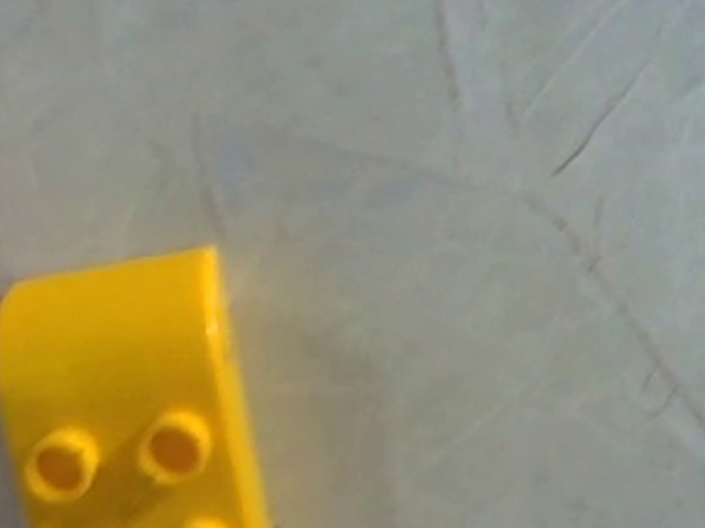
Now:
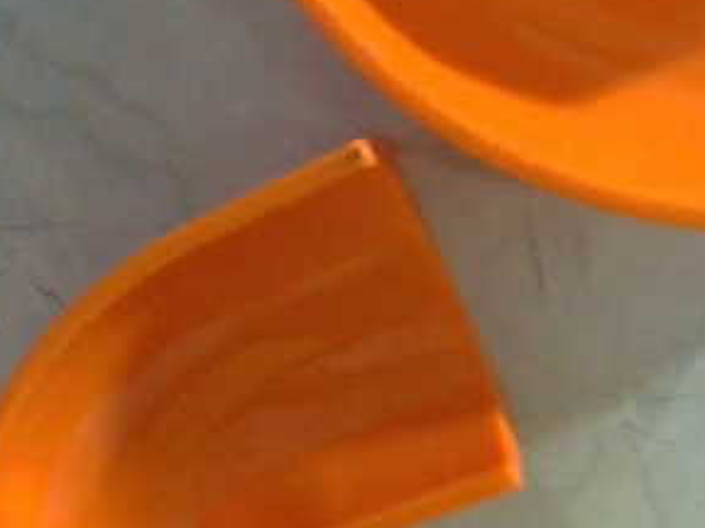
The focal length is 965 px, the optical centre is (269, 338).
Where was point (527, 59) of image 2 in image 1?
out of view
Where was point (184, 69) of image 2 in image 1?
out of view
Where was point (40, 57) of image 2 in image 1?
out of view
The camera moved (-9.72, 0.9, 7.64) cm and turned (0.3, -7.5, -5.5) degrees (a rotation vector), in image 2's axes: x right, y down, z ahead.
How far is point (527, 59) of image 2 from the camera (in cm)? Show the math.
Match in image 1: out of view, so can't triangulate
Estimated depth ~ 7.9 cm
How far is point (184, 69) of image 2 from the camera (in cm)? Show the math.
Match in image 1: out of view, so can't triangulate
Estimated depth ~ 9.6 cm
